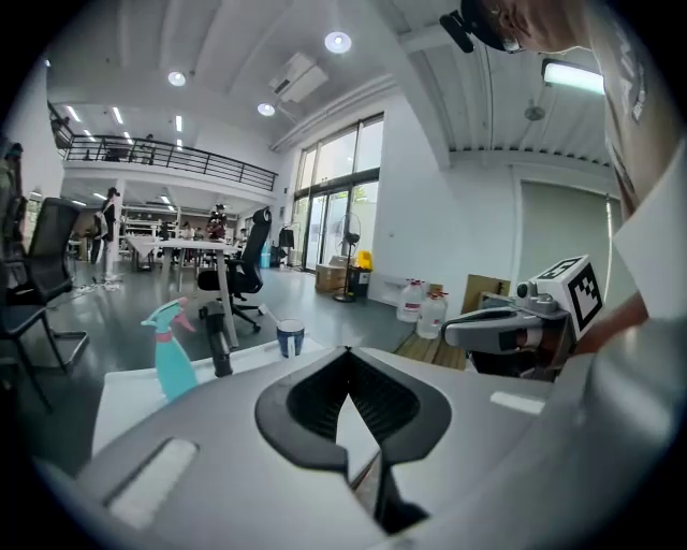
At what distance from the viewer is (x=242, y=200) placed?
5072 mm

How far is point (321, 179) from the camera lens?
4385 mm

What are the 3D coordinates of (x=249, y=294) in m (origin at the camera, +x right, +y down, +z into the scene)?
(-1.466, 0.348, 2.242)

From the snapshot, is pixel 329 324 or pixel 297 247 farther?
pixel 297 247

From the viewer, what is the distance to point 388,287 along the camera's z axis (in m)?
2.730

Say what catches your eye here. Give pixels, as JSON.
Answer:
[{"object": "spray bottle", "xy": [171, 351]}]

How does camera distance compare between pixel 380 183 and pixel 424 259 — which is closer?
pixel 424 259

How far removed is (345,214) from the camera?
3834mm

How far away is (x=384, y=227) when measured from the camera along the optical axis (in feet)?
9.340

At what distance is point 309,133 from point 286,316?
17.855ft

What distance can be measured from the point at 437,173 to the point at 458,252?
4.303 ft

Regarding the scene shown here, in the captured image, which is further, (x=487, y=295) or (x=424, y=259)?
(x=424, y=259)

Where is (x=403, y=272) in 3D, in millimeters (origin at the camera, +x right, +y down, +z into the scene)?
(957, 6, 2660)

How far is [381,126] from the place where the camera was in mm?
3032

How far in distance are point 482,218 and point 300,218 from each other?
475.6 centimetres

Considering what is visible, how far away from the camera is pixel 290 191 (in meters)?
4.989

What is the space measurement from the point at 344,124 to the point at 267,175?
3354mm

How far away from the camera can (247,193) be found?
481.5cm
